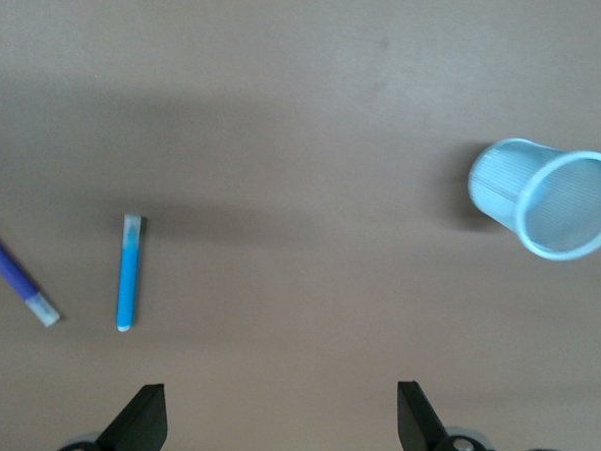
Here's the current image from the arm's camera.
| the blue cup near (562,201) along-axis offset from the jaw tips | 8.5 in |
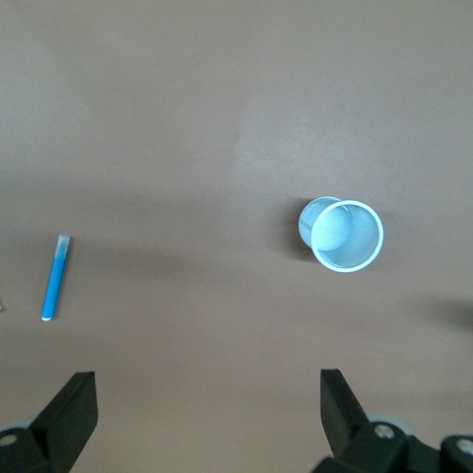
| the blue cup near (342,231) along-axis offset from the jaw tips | 15.5 in |
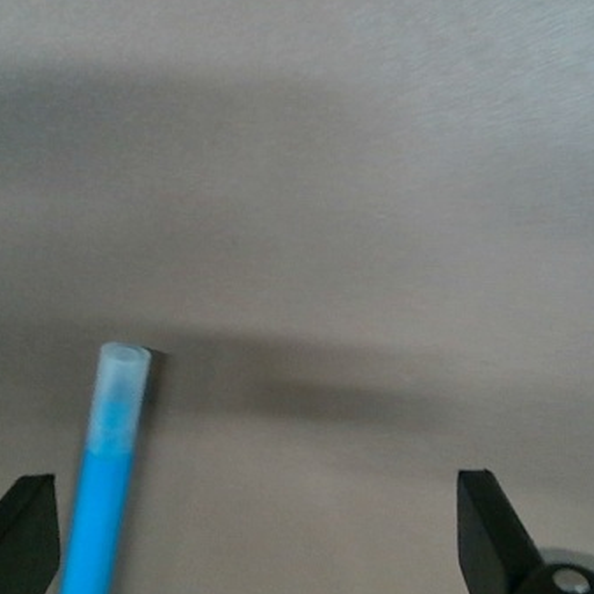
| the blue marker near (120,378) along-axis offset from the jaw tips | 2.1 in |
